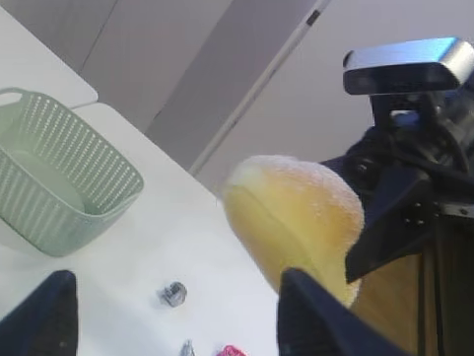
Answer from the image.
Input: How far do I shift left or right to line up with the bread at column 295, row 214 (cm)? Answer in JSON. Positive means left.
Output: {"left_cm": -5.4}
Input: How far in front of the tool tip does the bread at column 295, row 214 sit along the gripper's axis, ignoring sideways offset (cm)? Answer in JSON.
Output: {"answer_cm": 10.0}
